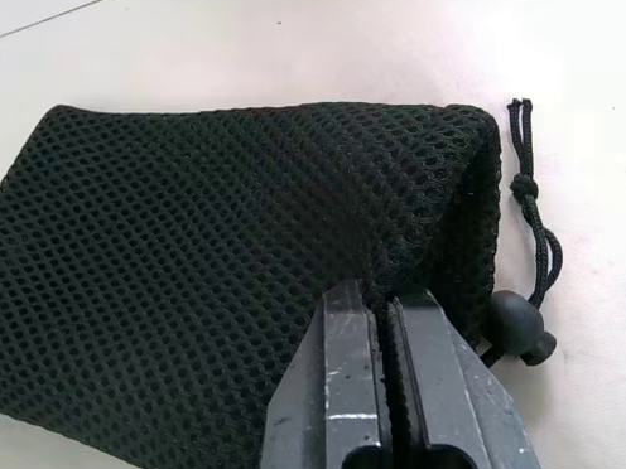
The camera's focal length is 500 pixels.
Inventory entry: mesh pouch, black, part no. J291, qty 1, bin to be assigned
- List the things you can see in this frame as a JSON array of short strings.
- ["black mesh drawstring pouch", "black cord with knot", "round black cord lock", "grey gripper jaws", "white surface"]
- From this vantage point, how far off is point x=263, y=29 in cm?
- ~19.0 centimeters.
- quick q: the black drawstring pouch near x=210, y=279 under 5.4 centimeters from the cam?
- No.
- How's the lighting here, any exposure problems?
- The lighting is bright, with the pale background close to washed out towards the right.
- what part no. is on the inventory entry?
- The part number on the entry is J291.
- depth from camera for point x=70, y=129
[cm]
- ~14.7 centimeters.
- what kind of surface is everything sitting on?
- A plain white, flat surface
